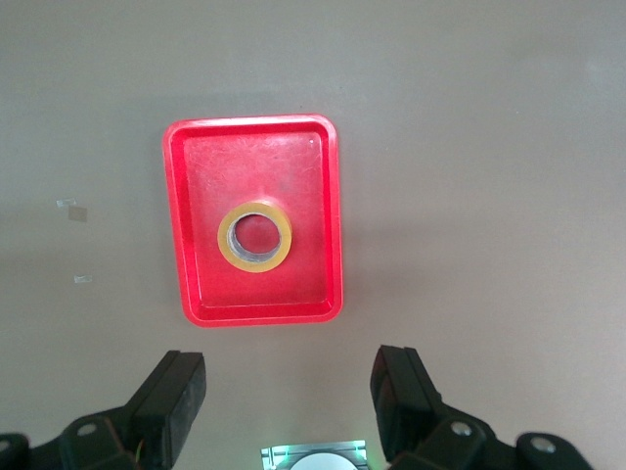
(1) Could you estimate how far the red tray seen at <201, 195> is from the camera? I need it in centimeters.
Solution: 61.3 centimeters.
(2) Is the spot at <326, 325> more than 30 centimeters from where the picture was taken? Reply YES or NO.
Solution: YES.
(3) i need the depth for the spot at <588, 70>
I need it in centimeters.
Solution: 57.7 centimeters.
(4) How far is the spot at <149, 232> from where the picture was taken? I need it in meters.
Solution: 0.626 meters.
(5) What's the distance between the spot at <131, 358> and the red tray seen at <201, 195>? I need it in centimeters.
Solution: 32.5 centimeters.
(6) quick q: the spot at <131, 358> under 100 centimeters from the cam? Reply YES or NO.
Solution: YES.
